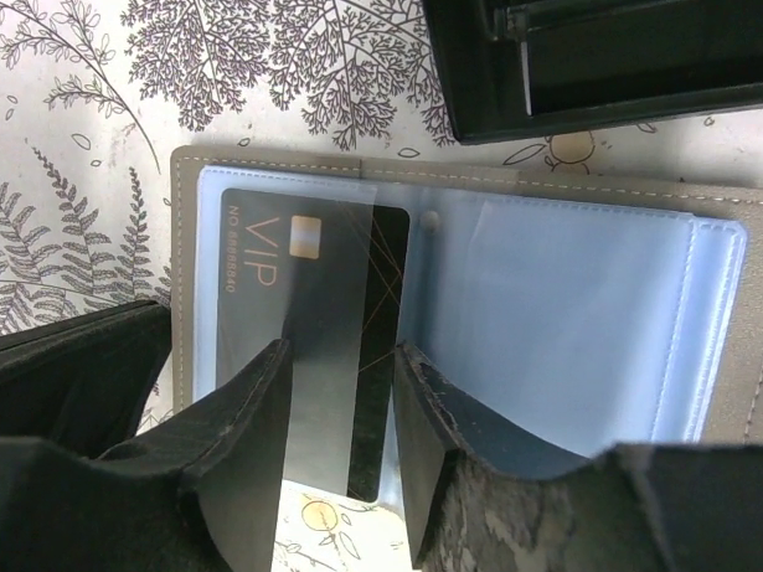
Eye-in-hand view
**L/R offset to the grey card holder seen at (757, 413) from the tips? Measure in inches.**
right 3.8 inches

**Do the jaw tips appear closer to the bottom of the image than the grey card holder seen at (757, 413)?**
no

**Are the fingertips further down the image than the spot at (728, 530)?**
no

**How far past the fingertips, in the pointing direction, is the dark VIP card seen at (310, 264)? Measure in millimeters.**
about 17 millimeters

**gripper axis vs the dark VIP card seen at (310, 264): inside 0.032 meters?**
yes

